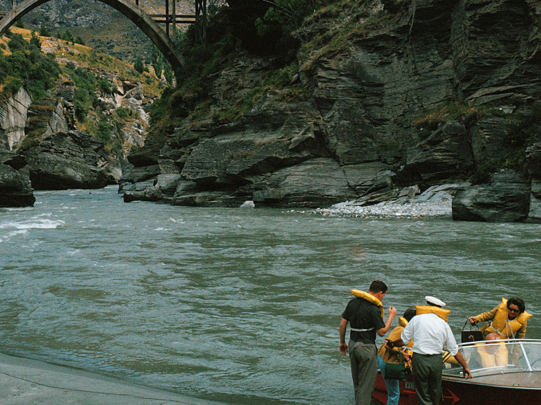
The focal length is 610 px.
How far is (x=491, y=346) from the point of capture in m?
7.30

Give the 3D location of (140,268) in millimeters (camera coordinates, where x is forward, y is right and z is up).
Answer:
(17673, -3743, -1877)

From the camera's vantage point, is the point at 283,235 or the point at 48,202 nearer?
the point at 283,235

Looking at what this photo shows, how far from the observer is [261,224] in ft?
90.5

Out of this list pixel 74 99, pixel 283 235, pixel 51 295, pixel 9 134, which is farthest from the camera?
pixel 74 99

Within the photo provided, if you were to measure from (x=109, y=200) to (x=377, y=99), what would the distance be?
20900 millimetres

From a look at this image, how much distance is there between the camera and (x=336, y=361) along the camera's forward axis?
31.8ft

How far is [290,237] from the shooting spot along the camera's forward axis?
23.0 meters

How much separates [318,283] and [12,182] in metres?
26.8

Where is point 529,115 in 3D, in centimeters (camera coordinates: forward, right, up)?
(2874, 1211, 408)

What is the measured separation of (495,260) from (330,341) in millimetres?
8296

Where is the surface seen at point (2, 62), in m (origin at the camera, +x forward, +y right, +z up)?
(61.63, -27.32, 14.34)

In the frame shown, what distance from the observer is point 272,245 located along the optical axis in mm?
21186

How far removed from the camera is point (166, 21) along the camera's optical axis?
56707 mm

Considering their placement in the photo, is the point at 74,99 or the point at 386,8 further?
the point at 74,99

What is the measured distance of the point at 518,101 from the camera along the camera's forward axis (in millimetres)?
30697

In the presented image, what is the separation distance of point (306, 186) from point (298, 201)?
3.21 ft

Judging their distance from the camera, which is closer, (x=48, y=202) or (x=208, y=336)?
(x=208, y=336)

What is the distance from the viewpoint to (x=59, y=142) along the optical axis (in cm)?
6481

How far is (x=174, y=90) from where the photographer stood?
186 ft

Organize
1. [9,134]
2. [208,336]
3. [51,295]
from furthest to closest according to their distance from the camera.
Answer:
[9,134]
[51,295]
[208,336]

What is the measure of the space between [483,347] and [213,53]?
162 ft

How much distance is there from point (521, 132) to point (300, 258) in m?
15.4
